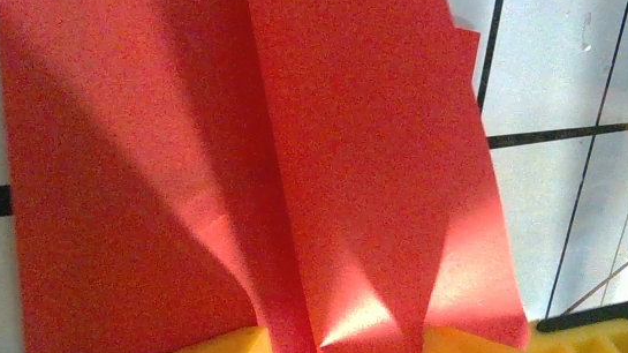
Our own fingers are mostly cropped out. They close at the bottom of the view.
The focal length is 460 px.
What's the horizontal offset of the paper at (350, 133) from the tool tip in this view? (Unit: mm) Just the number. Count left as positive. -1
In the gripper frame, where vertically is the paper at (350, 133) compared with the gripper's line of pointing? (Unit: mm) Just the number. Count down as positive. -46
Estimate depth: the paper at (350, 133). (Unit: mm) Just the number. 76
